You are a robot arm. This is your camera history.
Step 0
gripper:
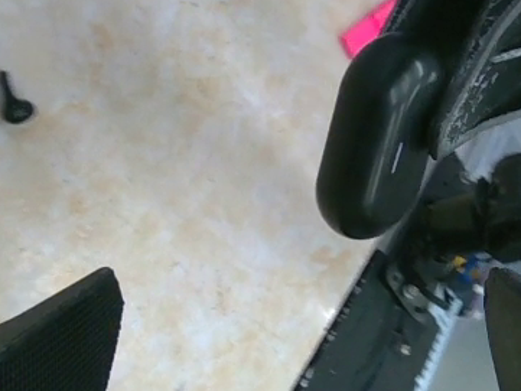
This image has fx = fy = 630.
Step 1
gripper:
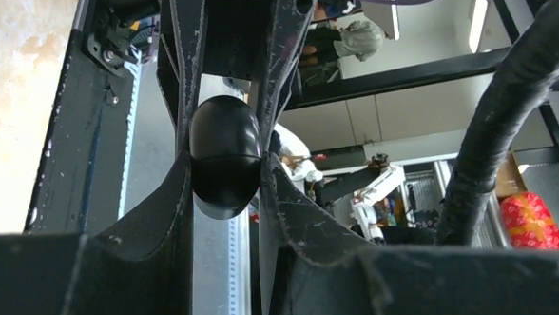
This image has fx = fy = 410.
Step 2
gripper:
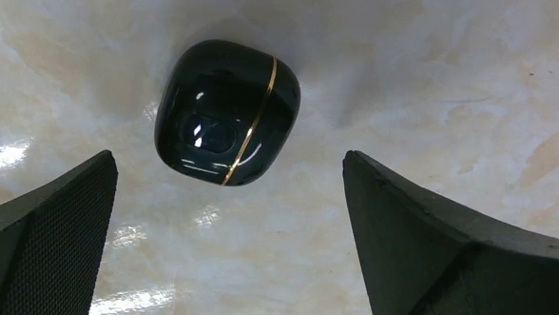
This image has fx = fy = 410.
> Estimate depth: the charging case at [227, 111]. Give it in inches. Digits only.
5.1
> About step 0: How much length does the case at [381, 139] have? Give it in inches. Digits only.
2.5
